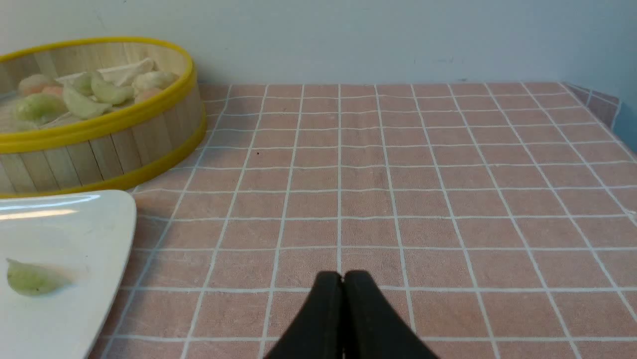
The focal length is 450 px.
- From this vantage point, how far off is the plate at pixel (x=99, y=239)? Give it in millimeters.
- ~349 millimeters
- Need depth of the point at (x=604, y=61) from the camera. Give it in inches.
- ~22.6 inches
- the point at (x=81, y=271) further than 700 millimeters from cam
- nope
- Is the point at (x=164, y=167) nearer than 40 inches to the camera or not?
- yep
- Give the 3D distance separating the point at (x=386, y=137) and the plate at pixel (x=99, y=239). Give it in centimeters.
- ~28.9 centimeters
